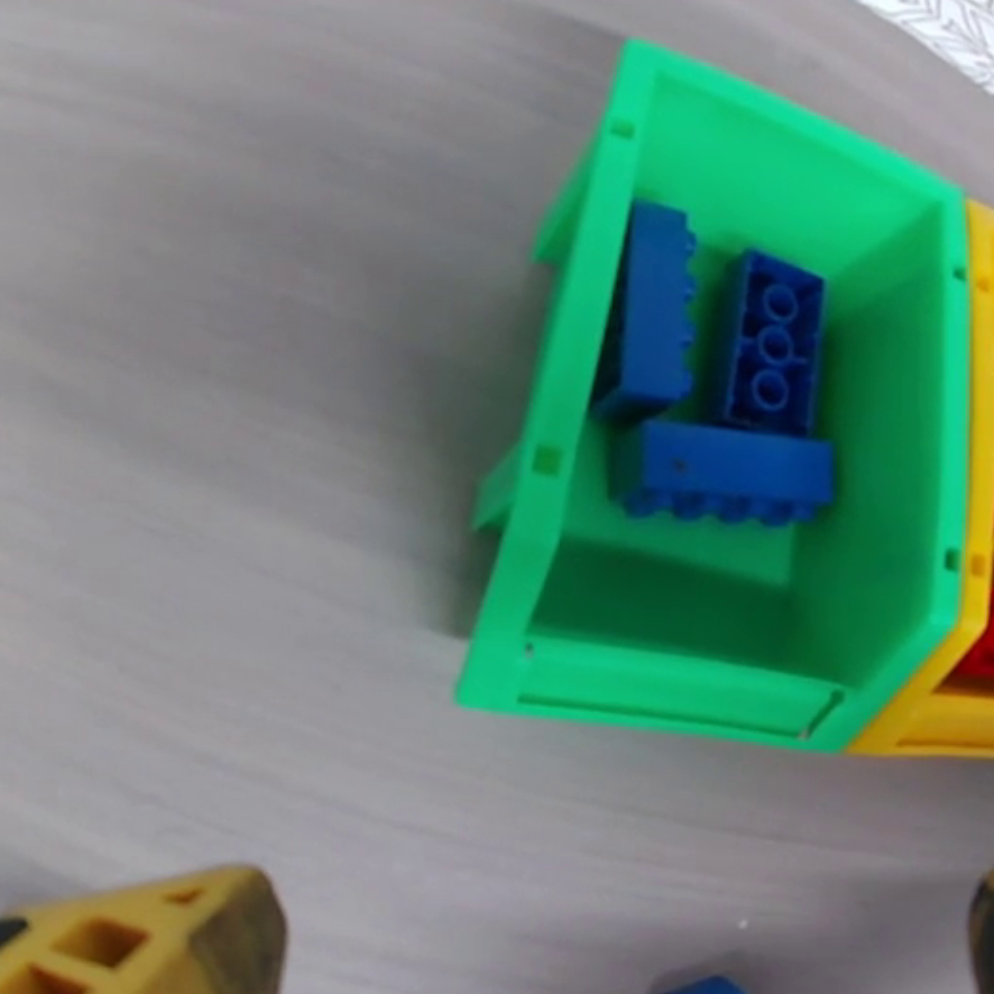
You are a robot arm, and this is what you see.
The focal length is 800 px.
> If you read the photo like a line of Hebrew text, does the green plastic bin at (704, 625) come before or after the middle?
before
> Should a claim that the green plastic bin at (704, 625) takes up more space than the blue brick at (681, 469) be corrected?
no
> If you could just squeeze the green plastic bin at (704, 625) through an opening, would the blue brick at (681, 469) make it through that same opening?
yes
